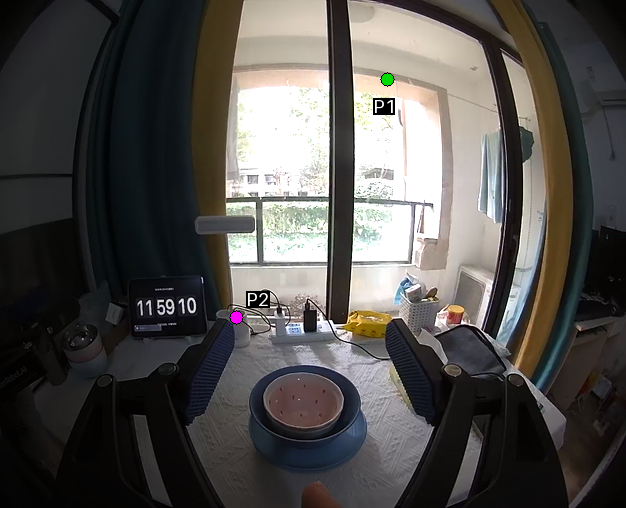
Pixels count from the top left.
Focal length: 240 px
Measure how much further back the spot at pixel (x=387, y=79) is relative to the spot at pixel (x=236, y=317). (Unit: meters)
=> 0.868 m
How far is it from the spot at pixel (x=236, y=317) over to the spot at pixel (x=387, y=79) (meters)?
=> 2.020 m
